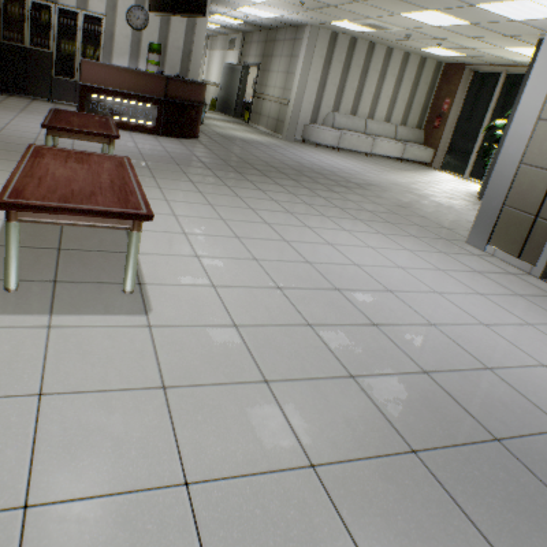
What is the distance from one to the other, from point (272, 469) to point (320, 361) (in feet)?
2.73

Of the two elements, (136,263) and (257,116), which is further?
(257,116)

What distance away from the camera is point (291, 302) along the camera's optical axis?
304 cm

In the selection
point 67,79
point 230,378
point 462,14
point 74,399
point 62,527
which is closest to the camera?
point 62,527

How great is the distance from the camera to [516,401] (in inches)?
101

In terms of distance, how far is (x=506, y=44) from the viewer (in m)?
9.62

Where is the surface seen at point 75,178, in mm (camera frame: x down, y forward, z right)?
(-631, 2753, -1303)

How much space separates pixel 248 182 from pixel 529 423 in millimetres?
4812

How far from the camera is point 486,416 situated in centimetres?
237

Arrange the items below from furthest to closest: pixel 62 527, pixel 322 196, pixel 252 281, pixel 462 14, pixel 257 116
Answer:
pixel 257 116, pixel 462 14, pixel 322 196, pixel 252 281, pixel 62 527

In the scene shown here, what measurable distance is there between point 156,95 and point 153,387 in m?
7.70

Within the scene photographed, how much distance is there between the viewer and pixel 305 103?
1303 centimetres

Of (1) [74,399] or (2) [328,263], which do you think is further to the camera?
(2) [328,263]

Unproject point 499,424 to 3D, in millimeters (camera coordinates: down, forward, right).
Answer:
(739, 2330, 1118)

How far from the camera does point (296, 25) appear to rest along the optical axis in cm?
1258

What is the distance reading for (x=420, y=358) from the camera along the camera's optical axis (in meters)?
2.75

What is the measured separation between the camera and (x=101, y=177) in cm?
292

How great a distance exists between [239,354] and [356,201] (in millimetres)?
4906

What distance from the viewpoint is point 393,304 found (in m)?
3.42

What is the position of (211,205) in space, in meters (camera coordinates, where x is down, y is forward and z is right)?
(-0.77, 4.81, -0.71)

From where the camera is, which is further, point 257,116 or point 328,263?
point 257,116

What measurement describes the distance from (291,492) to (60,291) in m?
1.69

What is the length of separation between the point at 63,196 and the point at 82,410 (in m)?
1.25
